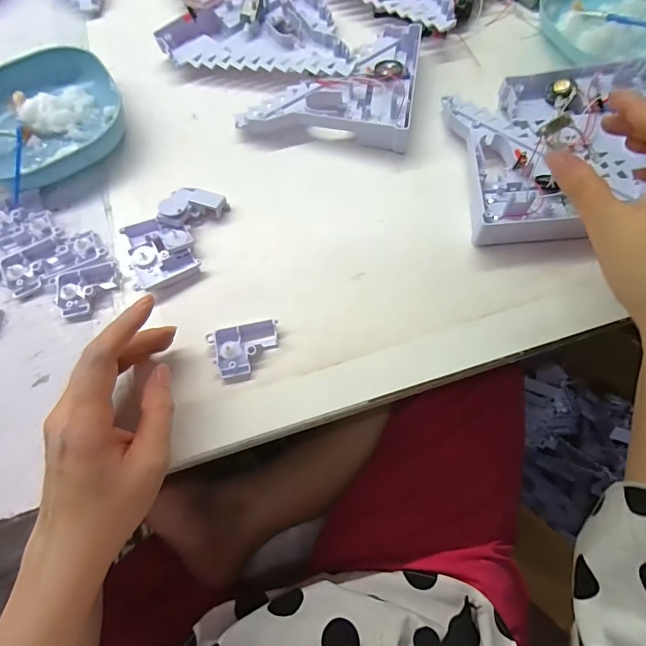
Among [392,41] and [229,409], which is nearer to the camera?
[229,409]

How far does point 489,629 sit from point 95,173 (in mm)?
529

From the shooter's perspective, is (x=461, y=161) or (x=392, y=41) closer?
(x=461, y=161)

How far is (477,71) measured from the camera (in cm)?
40.4

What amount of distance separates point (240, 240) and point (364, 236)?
105 millimetres

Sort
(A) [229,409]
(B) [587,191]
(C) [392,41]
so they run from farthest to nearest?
(C) [392,41]
(A) [229,409]
(B) [587,191]

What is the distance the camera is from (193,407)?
11.29 inches

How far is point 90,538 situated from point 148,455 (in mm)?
51

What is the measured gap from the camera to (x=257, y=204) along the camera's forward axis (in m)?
0.356

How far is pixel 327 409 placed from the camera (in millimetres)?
283

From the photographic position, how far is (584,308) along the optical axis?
11.80 inches

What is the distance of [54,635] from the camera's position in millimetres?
226

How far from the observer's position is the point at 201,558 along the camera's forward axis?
448 mm

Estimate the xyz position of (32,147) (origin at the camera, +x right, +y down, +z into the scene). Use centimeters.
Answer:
(-26.5, -16.0, 37.0)

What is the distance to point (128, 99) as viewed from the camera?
0.399 metres

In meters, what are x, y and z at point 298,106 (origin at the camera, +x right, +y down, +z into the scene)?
(-0.022, -0.200, 0.373)

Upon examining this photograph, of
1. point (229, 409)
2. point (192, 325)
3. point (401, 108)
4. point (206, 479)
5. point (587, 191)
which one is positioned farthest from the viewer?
point (206, 479)

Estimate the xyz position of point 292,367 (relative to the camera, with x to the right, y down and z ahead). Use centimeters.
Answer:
(-2.2, 3.2, 29.5)

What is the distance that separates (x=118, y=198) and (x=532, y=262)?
1.164 ft

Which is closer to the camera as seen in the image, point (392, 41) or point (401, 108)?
point (401, 108)

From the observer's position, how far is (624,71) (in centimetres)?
35.9

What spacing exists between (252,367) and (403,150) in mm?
237

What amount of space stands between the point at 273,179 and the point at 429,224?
14.4 cm
